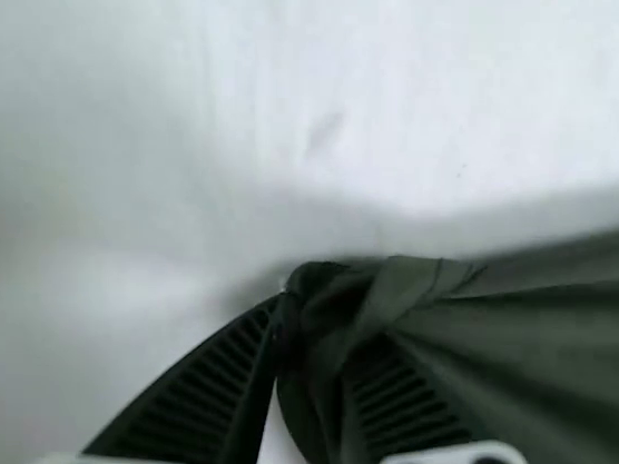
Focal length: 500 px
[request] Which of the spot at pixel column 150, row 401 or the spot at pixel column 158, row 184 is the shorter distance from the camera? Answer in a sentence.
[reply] The nearer one is the spot at pixel column 150, row 401.
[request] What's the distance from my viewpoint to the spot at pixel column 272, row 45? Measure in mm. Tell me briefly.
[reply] Roughly 106 mm.
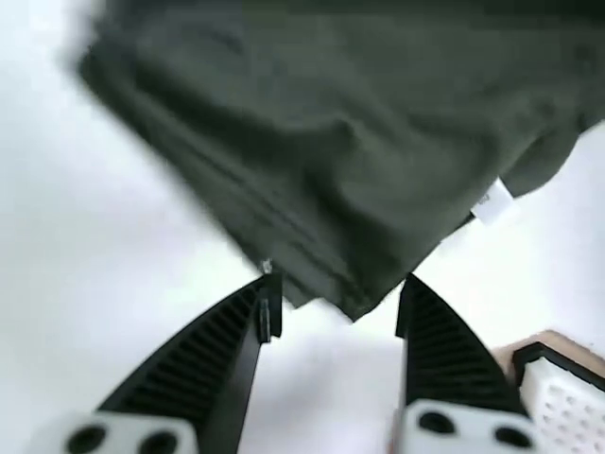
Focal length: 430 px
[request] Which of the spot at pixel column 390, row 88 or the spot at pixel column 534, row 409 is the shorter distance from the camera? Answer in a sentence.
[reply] The nearer one is the spot at pixel column 390, row 88.
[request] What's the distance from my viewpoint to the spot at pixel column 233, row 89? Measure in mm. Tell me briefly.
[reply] Roughly 180 mm.
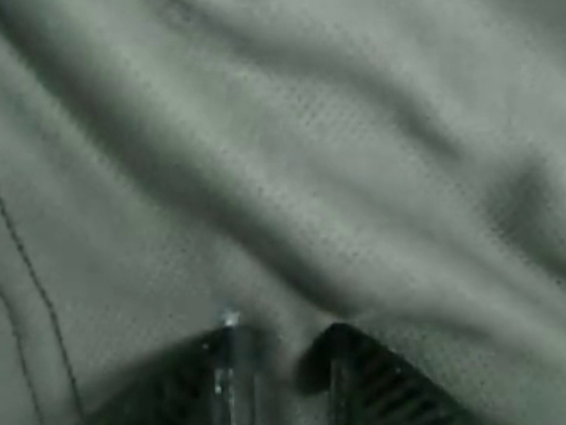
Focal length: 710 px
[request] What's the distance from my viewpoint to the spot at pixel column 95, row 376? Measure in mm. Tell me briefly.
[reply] Roughly 127 mm.
